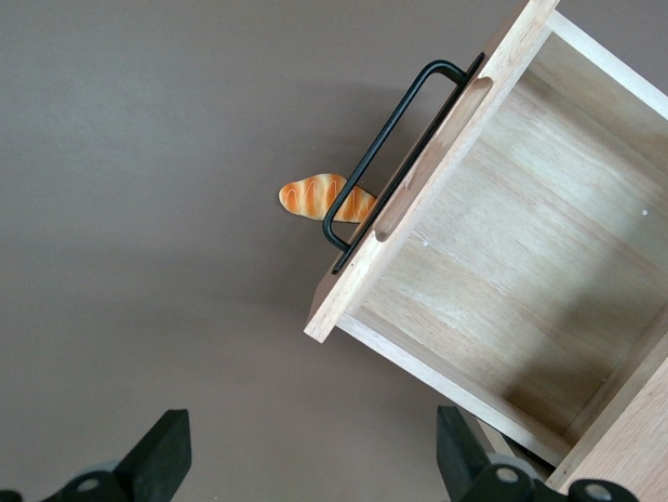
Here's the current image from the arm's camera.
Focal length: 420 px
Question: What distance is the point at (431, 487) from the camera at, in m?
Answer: Roughly 0.650 meters

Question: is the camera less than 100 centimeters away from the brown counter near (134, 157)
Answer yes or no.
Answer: Yes

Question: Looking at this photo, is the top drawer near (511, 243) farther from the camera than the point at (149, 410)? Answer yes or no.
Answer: No

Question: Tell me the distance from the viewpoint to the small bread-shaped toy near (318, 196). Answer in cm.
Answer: Roughly 55.5 centimeters

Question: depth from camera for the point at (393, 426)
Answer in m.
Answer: Roughly 0.637 meters

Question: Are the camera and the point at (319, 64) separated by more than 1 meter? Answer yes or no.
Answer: No

